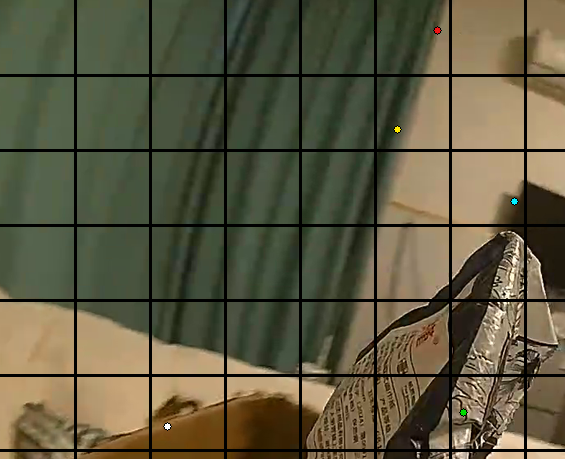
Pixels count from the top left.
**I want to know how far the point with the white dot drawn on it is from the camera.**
0.26m

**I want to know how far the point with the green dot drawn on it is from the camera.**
0.08m

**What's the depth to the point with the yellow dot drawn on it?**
2.25m

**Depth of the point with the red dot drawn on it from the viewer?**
2.28m

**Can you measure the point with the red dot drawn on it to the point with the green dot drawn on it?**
2.52m

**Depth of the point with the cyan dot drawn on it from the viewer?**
2.14m

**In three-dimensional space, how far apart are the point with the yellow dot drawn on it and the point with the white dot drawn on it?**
2.15m

